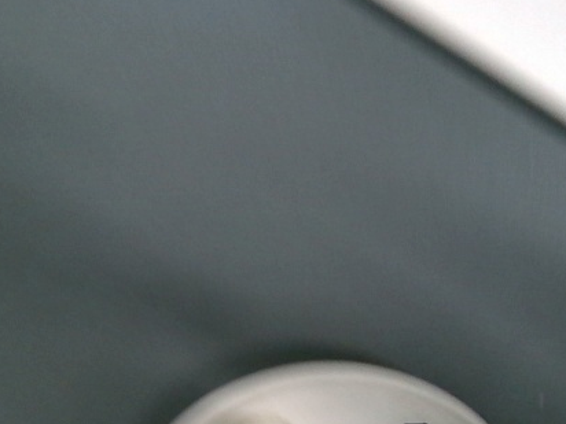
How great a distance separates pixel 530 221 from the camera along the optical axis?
0.827ft

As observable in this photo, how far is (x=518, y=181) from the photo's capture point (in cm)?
25.0

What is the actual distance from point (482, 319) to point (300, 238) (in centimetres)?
10.0

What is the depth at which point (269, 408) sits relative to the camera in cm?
25.6

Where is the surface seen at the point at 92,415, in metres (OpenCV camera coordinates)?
(-0.102, 0.109, 0.276)

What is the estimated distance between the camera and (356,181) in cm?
25.3

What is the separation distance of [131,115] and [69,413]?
161 millimetres

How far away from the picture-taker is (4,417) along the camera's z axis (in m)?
0.277

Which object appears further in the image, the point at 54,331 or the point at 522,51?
the point at 54,331

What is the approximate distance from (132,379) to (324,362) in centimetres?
10.1

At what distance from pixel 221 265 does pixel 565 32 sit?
186 mm

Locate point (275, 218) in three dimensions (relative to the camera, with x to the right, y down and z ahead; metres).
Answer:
(-0.004, 0.004, 0.257)

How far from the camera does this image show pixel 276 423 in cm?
25.8

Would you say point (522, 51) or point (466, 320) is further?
point (466, 320)

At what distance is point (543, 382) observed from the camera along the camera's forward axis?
10.38 inches

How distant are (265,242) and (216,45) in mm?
93

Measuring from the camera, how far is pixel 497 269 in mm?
256

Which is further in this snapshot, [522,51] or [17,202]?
[17,202]

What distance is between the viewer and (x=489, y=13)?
0.237m

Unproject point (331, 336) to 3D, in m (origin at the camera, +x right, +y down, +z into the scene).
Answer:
(0.025, 0.063, 0.265)

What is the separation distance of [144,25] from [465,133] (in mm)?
153
